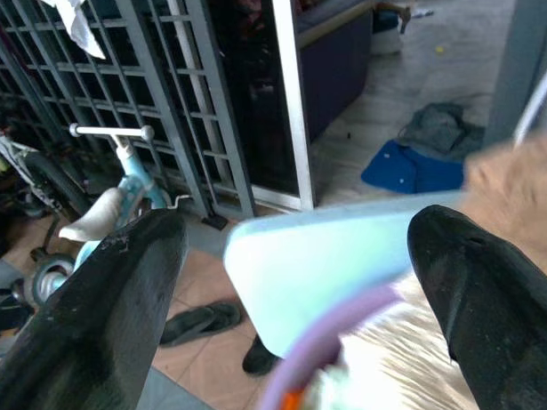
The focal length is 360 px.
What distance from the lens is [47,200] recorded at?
1213 mm

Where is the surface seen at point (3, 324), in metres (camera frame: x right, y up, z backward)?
(-0.804, -0.355, -1.063)

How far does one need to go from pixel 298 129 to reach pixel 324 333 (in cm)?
84.4

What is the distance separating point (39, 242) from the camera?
1.35 metres

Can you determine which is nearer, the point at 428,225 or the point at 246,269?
the point at 428,225

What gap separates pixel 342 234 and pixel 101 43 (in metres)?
1.09

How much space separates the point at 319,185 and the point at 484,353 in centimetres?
122.1

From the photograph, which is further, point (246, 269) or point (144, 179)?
point (144, 179)

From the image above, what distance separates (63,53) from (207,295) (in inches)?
38.26

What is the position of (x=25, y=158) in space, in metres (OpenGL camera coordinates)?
(-0.842, 0.157, -1.214)

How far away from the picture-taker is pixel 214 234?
4.081ft

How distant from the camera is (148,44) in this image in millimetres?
966

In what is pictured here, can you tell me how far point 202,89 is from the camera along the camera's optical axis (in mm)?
1034

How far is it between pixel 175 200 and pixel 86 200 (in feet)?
0.97

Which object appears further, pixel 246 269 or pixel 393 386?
pixel 246 269

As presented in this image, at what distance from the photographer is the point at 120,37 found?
1.04 meters

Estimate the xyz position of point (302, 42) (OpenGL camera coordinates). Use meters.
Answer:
(0.101, 0.567, -1.241)

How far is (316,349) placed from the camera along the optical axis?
274mm

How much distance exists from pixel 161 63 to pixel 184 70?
0.251 ft

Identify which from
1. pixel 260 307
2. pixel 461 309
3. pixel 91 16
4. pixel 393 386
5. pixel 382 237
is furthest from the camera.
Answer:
pixel 91 16

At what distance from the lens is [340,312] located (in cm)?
28.6

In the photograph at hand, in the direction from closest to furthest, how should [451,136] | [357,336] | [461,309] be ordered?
1. [461,309]
2. [357,336]
3. [451,136]

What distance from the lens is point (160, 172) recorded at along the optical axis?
4.266 feet
